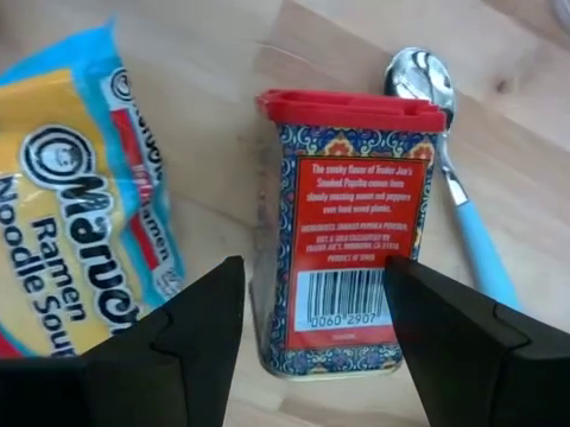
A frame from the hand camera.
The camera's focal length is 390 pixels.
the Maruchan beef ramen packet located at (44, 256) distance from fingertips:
9.2 centimeters
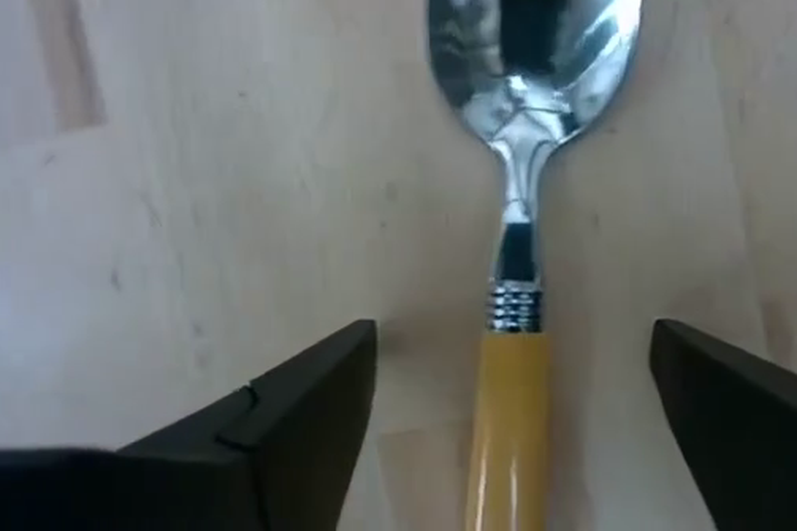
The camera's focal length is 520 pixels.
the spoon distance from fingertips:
6.5 centimeters
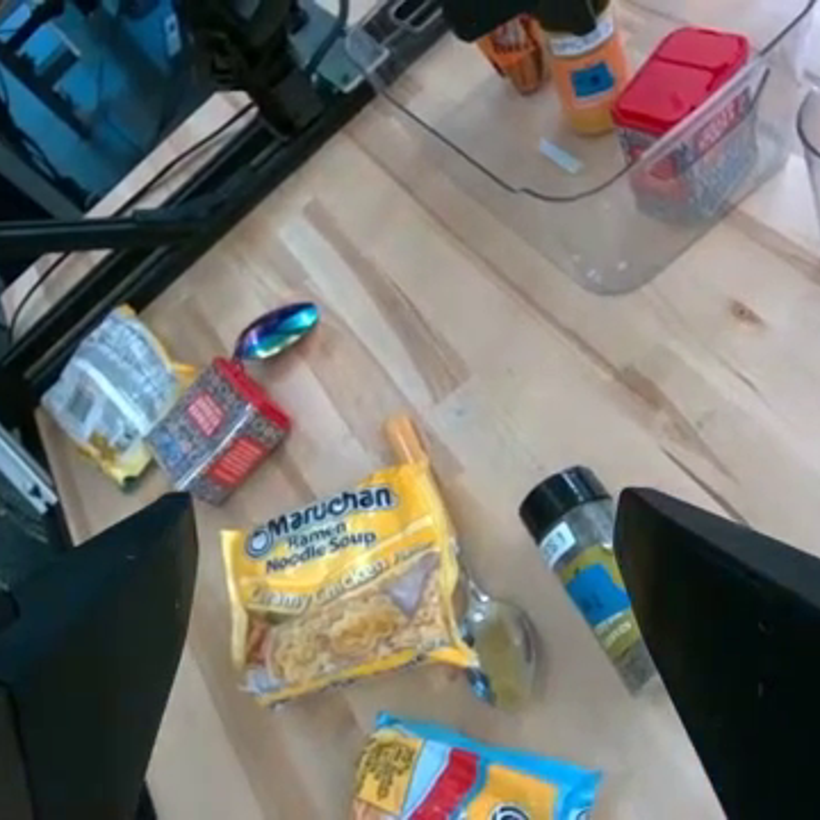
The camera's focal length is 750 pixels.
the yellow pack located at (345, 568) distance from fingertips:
30.9 centimeters
